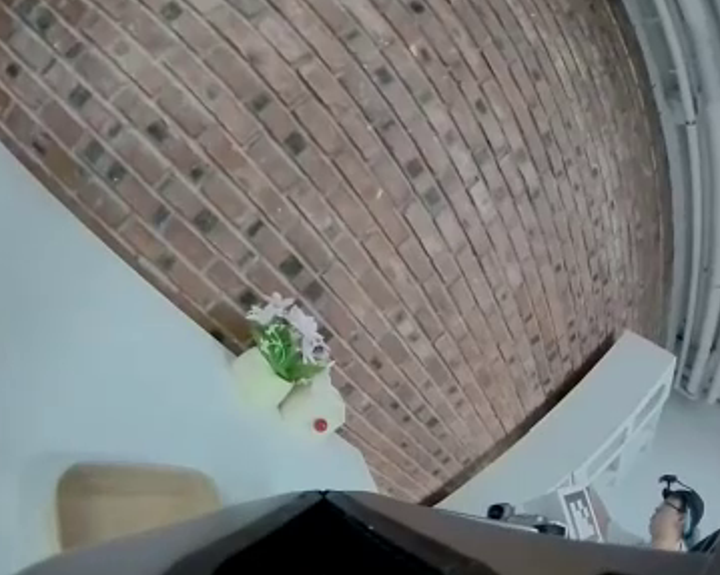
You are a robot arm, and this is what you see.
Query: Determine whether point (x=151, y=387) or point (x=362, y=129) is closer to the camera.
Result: Point (x=151, y=387).
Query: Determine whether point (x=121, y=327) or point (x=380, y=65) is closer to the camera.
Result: Point (x=121, y=327).
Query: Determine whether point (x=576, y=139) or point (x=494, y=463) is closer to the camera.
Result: Point (x=576, y=139).
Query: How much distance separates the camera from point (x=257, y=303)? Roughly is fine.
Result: 63 centimeters.
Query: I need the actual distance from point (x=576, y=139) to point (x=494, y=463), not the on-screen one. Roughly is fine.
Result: 118 centimeters.
